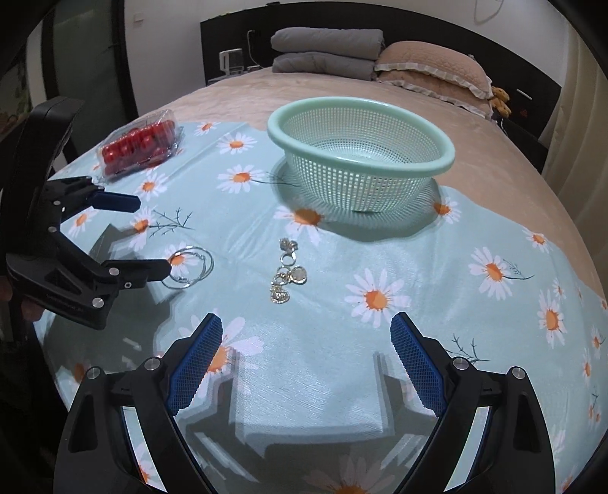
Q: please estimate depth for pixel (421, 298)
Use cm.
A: 17.2 cm.
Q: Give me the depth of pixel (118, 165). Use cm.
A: 29.4 cm.
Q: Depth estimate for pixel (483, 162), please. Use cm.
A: 35.7 cm.
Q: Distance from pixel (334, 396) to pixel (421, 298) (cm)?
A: 10.5 cm.
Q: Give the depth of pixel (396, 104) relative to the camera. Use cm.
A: 58.9 cm.
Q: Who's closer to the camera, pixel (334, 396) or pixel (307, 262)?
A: Pixel (334, 396).
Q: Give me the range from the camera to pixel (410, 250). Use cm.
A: 20.1 cm.
